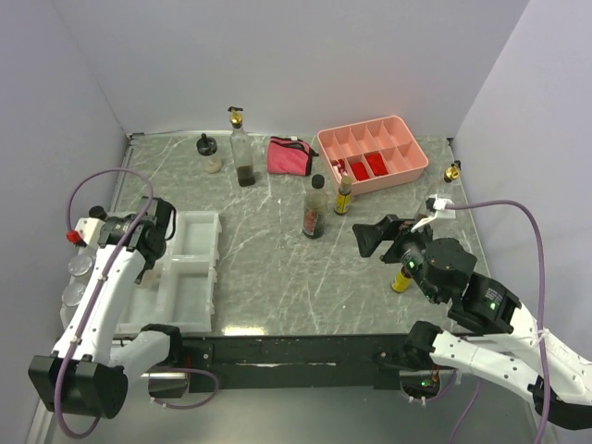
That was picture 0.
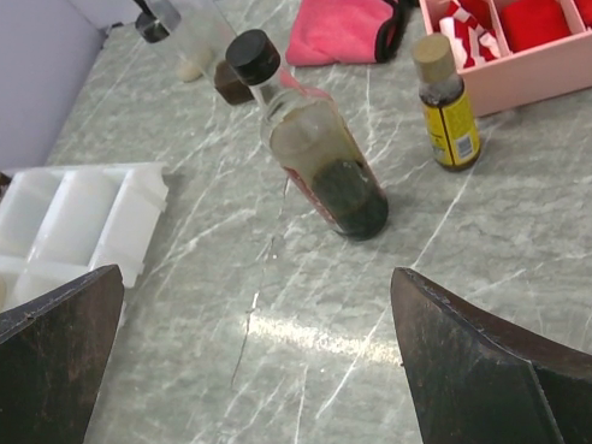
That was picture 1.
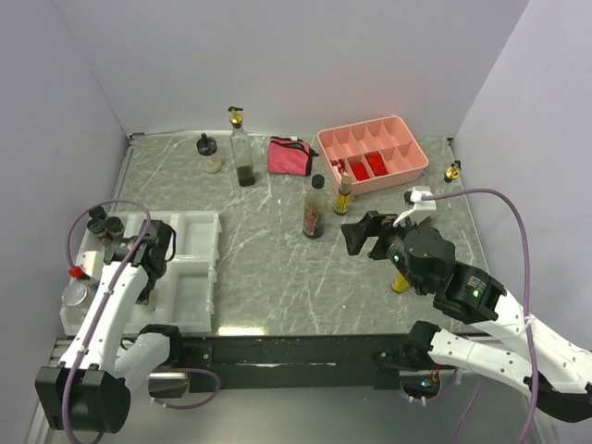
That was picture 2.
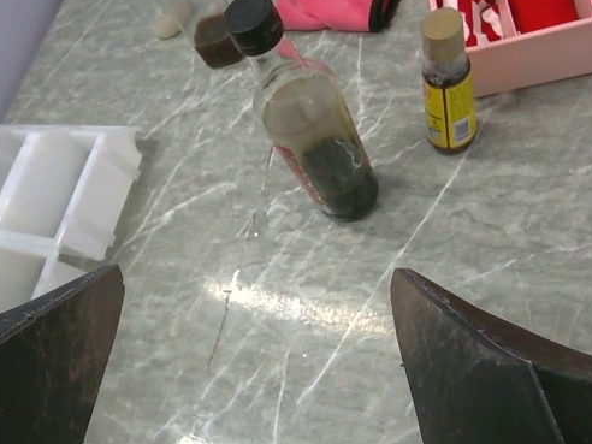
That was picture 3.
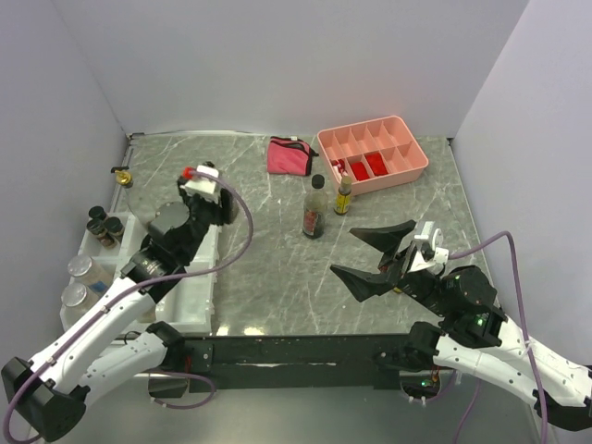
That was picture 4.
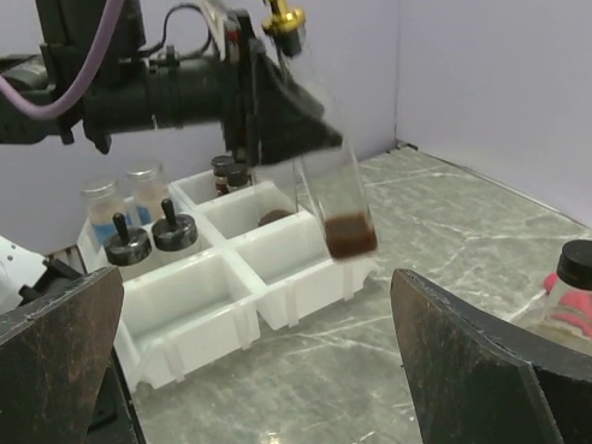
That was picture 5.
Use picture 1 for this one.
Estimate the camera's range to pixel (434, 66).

368 millimeters

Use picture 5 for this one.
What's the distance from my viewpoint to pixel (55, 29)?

328 millimeters

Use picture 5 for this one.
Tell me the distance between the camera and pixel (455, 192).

878 millimeters

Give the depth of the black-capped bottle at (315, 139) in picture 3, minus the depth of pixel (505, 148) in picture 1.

-130 millimeters

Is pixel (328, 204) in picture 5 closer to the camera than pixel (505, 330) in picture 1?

no

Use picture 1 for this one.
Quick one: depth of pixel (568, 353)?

84 millimeters

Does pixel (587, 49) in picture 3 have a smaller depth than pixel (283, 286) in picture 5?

yes

